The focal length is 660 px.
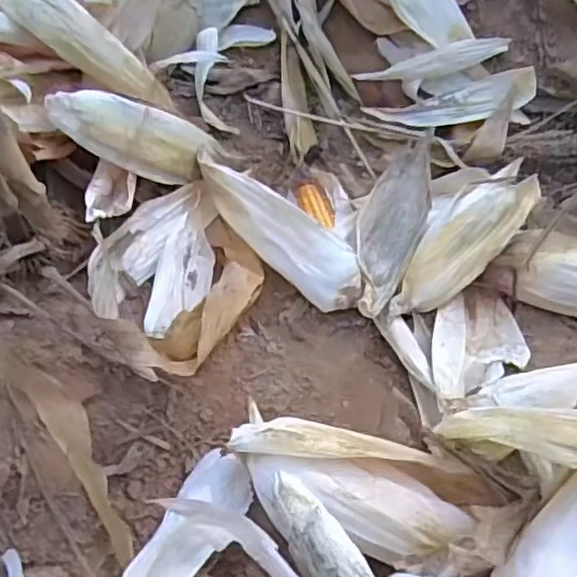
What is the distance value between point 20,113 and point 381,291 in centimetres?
41.9

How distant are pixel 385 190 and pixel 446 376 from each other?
0.727 ft

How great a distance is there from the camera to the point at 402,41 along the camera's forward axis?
0.946 m

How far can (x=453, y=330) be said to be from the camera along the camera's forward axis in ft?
2.240

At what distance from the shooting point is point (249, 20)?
3.166 ft

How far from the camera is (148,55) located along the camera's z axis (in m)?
0.858

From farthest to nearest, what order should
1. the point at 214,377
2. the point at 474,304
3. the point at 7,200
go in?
the point at 474,304 → the point at 214,377 → the point at 7,200

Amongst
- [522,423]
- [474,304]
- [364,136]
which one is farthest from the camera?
[364,136]

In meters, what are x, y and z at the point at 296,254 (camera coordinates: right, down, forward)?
(0.008, -0.035, 0.673)

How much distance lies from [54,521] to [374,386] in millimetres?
320

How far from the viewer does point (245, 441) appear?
554 millimetres

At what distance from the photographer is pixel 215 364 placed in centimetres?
65.1

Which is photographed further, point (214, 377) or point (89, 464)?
point (214, 377)

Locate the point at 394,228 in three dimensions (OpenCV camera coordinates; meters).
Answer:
(0.118, -0.067, 0.735)

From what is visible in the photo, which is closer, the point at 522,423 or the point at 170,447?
the point at 522,423

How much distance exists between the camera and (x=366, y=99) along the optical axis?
904 mm

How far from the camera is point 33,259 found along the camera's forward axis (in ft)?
2.122

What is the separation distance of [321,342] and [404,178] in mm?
210

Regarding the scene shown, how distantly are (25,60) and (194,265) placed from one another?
0.297m

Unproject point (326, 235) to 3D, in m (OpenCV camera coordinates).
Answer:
(0.038, -0.054, 0.667)

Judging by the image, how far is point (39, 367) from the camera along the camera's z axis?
588 mm

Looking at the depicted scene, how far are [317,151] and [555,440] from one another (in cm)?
51.6

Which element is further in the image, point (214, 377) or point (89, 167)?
point (89, 167)
